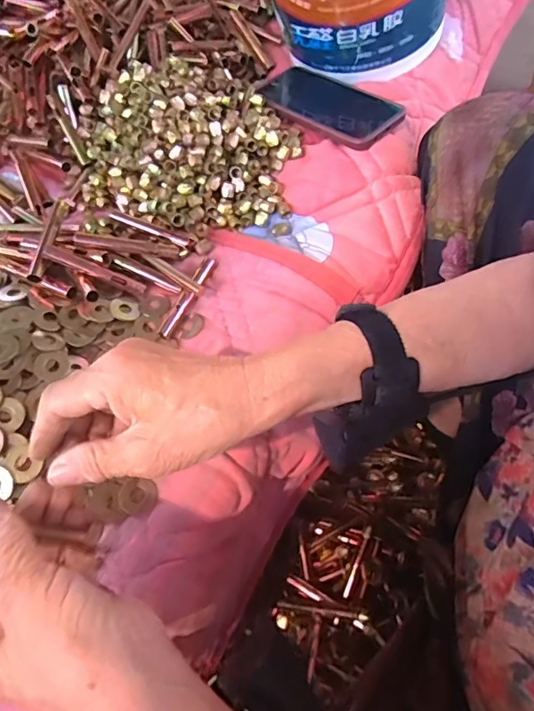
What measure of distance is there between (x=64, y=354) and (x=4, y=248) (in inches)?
5.10

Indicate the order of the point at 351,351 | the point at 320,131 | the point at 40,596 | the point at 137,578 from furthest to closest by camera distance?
the point at 320,131 → the point at 137,578 → the point at 351,351 → the point at 40,596

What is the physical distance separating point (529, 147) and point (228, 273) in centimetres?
26.0

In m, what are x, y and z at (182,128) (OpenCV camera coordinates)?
(-0.081, -0.220, 0.467)

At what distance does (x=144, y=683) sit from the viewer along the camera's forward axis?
0.770ft

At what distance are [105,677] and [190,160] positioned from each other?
398 mm

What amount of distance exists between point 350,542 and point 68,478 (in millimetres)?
371

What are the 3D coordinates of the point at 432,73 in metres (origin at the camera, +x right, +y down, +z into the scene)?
(0.190, -0.325, 0.545)

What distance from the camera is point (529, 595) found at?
0.321 metres

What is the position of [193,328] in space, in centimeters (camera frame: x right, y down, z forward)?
(-5.9, -2.4, 41.2)

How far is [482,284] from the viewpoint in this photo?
0.306 m

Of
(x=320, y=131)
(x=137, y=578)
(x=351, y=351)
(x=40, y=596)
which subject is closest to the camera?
(x=40, y=596)

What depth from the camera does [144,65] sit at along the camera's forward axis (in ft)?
1.602

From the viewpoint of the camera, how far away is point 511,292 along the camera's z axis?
0.300 metres

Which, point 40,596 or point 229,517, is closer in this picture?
point 40,596

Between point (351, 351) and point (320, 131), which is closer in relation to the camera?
point (351, 351)

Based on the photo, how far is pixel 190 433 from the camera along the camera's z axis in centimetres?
26.1

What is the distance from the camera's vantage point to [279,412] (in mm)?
275

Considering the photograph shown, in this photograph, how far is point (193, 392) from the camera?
0.260m

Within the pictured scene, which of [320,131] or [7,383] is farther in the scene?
[320,131]

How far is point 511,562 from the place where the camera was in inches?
13.84

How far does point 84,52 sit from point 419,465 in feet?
2.067

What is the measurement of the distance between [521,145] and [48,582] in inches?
16.49
